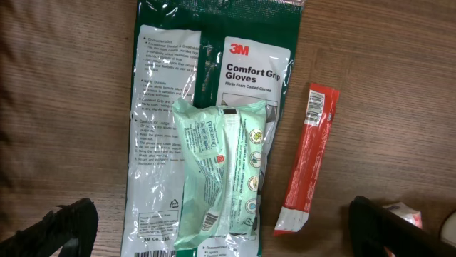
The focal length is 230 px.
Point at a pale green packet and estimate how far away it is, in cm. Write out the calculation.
Pixel: (221, 130)
Edges: (219, 106), (221, 234)
Size in pixels = √((221 - 219)² + (234 - 106)²) = 128 px
True size ≈ 10.8 cm
Distance from the camera = focal length · true size / size in pixels = 230 · 10.8 / 128 = 19.4 cm
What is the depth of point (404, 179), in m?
0.252
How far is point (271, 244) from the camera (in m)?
0.244
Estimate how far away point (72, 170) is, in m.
0.208
